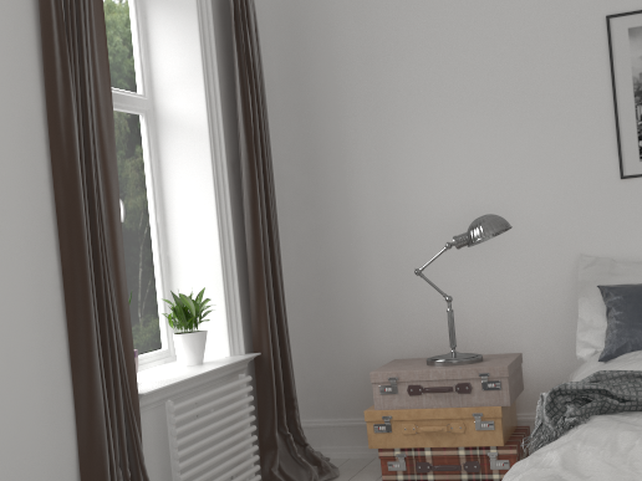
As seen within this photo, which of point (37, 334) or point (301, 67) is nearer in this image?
point (37, 334)

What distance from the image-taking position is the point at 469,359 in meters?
5.31

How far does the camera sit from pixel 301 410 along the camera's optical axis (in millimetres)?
6168

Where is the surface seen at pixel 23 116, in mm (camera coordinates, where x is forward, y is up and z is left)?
(3714, 428, 1019)

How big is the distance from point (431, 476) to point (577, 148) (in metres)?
1.81

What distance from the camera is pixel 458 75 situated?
19.3 feet

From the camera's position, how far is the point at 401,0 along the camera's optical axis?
5950 millimetres

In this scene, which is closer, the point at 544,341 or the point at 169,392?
the point at 169,392

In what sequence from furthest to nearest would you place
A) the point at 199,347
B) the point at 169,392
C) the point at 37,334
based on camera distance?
the point at 199,347
the point at 169,392
the point at 37,334

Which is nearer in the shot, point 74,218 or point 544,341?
point 74,218

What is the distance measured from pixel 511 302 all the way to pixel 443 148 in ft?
2.88

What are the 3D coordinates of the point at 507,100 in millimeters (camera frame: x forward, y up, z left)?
(5806, 719, -946)

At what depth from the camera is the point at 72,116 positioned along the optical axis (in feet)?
12.7

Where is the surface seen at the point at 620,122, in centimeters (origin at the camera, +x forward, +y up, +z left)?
(564, 58, -147)

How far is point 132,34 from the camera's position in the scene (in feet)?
17.8

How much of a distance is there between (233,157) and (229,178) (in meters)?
0.14

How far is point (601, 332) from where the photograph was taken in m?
5.24

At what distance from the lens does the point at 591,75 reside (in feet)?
18.6

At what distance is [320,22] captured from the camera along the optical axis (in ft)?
19.9

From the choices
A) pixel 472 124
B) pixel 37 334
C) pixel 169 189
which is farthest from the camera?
pixel 472 124

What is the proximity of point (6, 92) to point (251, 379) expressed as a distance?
2.37 metres

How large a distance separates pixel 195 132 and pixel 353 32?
1157mm

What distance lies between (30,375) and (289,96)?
2.94 metres
